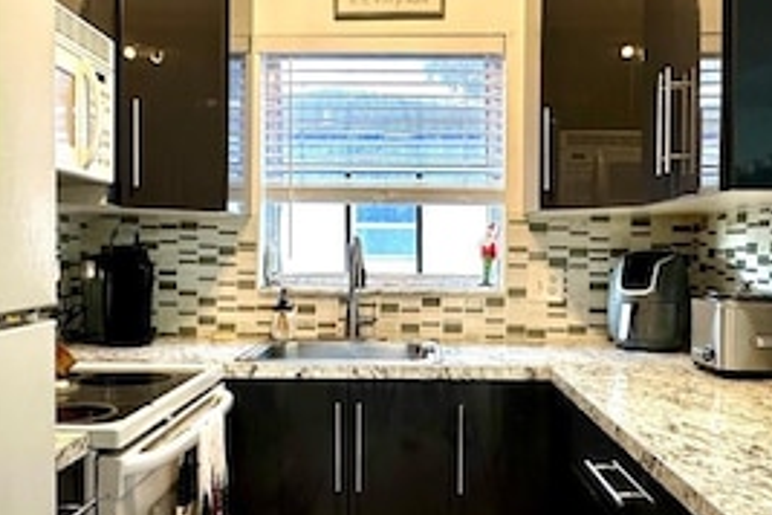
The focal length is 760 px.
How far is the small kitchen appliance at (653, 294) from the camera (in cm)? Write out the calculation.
Endpoints: (650, 249), (650, 351)
True size ≈ 34.7 cm
Size in pixels = 351 - 249 = 102 px
Depth = focal length · true size / size in pixels = 760 · 34.7 / 102 = 258.5 cm
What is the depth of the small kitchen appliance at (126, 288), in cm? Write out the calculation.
Endpoints: (124, 243), (124, 347)
True size ≈ 36.3 cm
Size in pixels = 347 - 243 = 104 px
Depth = focal length · true size / size in pixels = 760 · 36.3 / 104 = 265.3 cm
